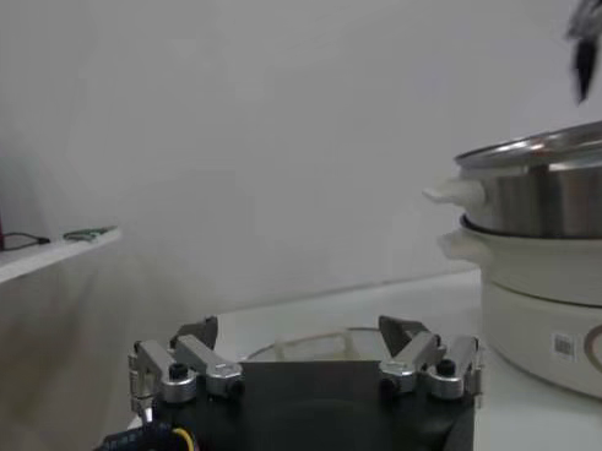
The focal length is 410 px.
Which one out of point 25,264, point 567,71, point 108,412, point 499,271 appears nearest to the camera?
point 499,271

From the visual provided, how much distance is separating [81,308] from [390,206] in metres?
0.663

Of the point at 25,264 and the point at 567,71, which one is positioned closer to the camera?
the point at 25,264

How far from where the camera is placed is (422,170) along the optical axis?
2.374ft

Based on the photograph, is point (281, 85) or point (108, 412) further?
point (108, 412)

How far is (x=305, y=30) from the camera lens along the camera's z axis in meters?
0.698

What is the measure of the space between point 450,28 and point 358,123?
206mm

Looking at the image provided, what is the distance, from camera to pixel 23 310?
2.741ft

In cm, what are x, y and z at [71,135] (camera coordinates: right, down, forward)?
(-44.8, -17.6, 76.2)

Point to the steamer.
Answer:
(580,184)

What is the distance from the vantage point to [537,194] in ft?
1.141

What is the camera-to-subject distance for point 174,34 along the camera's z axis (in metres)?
0.715

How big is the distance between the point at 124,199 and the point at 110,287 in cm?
18.8

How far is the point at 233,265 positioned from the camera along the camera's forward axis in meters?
0.779

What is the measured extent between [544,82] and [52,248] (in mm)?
800

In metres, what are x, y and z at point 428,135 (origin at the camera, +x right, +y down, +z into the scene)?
(0.218, -0.154, 0.712)

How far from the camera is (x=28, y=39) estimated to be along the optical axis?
73.6cm

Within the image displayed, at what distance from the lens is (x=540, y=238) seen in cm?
35.0
